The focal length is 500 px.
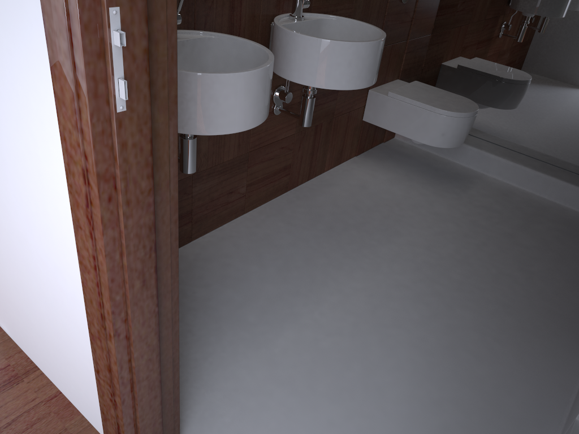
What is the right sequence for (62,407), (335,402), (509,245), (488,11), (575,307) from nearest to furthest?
1. (62,407)
2. (335,402)
3. (575,307)
4. (509,245)
5. (488,11)

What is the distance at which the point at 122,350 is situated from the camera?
939 mm

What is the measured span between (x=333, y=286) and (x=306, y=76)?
0.80m

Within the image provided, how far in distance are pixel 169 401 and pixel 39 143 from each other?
2.15 feet

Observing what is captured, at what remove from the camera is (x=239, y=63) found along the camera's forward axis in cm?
159

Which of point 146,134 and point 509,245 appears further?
point 509,245

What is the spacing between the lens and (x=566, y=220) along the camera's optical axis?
8.57ft

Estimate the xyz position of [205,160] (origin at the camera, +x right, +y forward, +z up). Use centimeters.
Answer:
(-32, 194, 22)

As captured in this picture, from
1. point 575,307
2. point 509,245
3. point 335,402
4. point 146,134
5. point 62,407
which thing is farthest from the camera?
point 509,245

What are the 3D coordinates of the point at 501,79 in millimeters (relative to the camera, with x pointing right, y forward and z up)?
(1211, 2867, 784)

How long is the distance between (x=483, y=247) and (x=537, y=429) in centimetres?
95

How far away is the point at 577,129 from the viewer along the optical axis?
107 inches

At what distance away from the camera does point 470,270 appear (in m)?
2.15

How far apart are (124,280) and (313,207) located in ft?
5.33

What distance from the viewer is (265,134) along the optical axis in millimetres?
2163

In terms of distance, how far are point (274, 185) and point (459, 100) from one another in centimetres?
112

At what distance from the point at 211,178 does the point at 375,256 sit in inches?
30.1

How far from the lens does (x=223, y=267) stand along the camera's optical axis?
1973 mm

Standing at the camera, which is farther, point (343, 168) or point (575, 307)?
point (343, 168)

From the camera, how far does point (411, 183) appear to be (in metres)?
2.75

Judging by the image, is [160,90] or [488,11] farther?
[488,11]

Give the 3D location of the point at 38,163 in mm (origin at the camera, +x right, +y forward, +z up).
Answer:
(-477, 951, 101)

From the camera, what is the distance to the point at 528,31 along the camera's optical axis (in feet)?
8.82
